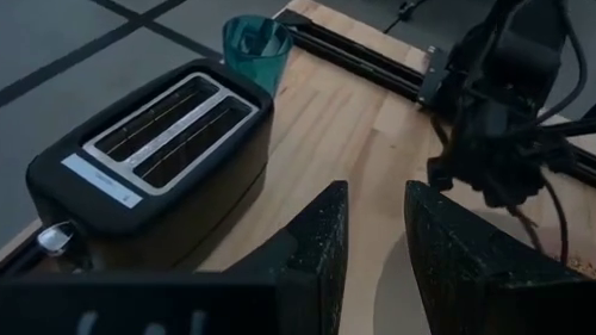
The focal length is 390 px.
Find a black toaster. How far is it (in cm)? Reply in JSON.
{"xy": [138, 182], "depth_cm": 32.2}
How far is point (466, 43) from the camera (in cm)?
63.2
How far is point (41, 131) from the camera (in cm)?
141.7
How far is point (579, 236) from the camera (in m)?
0.640
